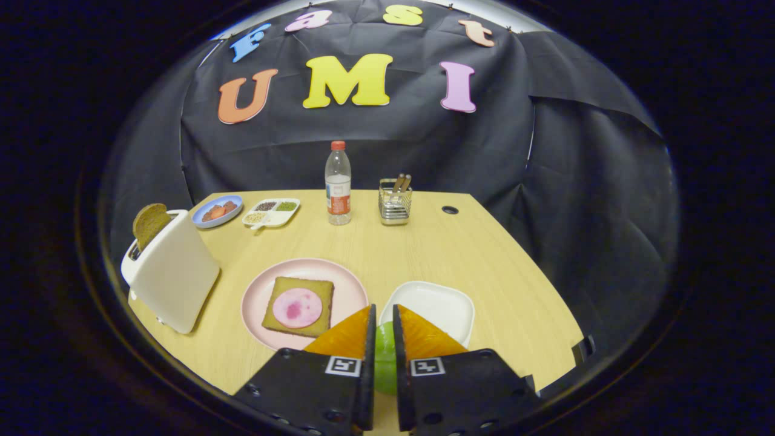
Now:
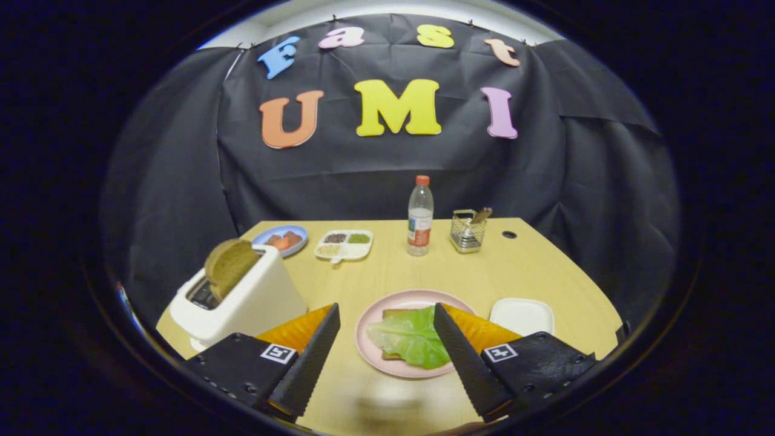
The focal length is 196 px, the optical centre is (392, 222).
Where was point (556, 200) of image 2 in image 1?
[517, 181]
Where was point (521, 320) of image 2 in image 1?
[433, 311]
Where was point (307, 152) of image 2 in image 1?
[256, 125]
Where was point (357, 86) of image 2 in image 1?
[309, 62]
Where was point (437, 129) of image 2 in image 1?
[385, 100]
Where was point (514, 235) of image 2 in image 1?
[456, 211]
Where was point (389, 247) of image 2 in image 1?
[312, 216]
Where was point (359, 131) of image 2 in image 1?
[306, 103]
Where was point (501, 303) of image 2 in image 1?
[410, 286]
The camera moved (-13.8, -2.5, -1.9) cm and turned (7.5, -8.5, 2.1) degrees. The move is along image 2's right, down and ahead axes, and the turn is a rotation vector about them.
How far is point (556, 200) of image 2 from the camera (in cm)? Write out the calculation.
In image 1: (517, 181)
Lens distortion: too large to triangulate
Estimated depth ≈ 77.9 cm
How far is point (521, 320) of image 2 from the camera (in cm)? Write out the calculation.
In image 1: (433, 311)
Lens distortion: too large to triangulate
Estimated depth ≈ 26.7 cm
